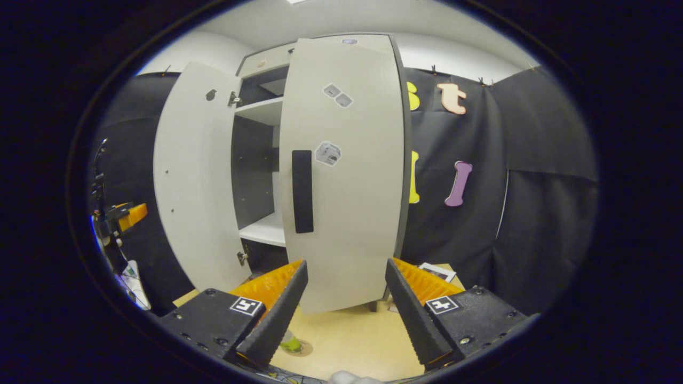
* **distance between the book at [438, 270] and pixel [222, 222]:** 845 mm
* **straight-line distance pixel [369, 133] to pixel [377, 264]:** 327 mm
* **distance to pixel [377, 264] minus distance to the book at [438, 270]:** -221 mm
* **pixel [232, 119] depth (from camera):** 404 mm
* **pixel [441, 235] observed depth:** 879 mm
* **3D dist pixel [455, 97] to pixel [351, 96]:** 877 mm
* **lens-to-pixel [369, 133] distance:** 302 mm
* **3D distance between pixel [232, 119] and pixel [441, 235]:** 1186 mm
